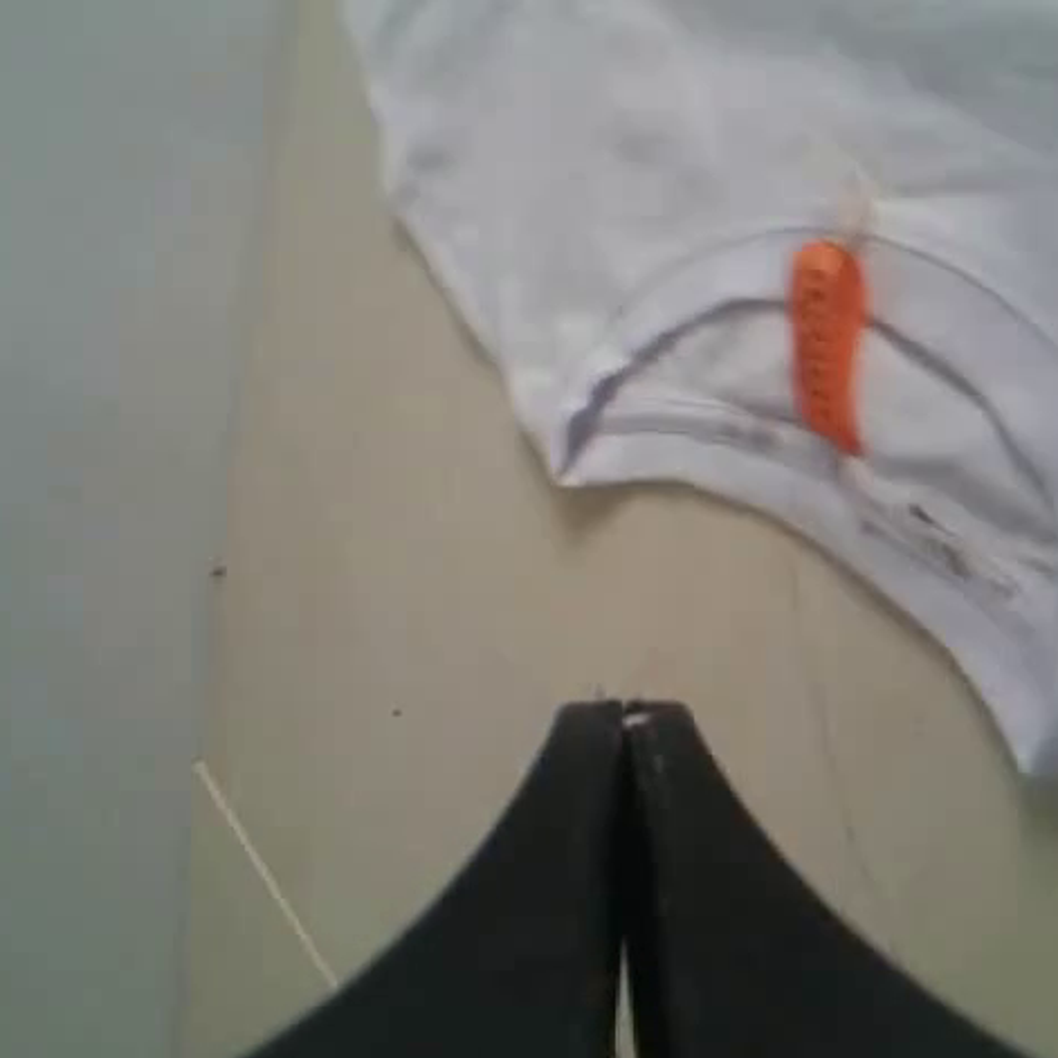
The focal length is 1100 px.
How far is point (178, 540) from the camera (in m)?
0.601
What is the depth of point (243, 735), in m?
0.604
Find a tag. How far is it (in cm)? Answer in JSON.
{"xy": [823, 351], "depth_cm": 26.2}
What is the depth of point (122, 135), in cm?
50.0
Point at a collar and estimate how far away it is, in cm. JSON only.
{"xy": [800, 484], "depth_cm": 28.4}
